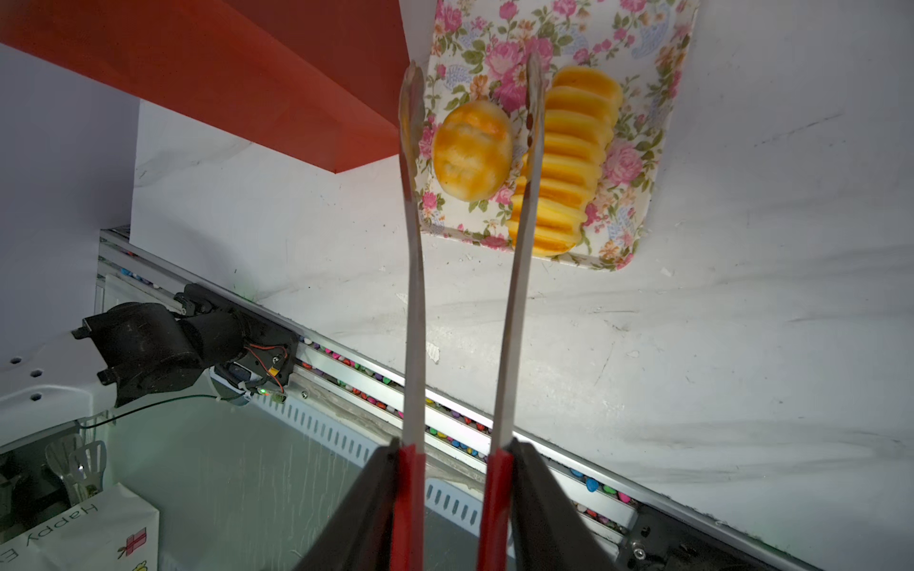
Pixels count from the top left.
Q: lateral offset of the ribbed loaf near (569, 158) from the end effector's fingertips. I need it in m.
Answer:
That's 0.091 m to the right.
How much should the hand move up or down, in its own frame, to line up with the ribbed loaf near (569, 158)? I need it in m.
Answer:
You'd move 0.055 m up.
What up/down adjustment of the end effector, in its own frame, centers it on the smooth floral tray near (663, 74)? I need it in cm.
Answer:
It's 11.1 cm up.
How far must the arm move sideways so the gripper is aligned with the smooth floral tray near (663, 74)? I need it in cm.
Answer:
17.2 cm to the right, more or less.
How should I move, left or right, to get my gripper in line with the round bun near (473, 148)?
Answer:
Looks like right.
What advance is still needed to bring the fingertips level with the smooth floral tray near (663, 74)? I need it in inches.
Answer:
About 9.6 in.
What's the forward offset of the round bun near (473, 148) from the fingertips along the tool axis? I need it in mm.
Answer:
The round bun near (473, 148): 225 mm.
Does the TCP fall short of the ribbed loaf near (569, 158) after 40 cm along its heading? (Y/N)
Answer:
N
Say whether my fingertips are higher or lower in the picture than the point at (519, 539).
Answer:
The fingertips are higher in the picture.
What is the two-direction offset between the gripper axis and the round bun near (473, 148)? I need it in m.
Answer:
You'd move 0.016 m to the right and 0.060 m up.
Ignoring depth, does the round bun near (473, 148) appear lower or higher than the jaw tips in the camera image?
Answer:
The round bun near (473, 148) is higher in the camera image.
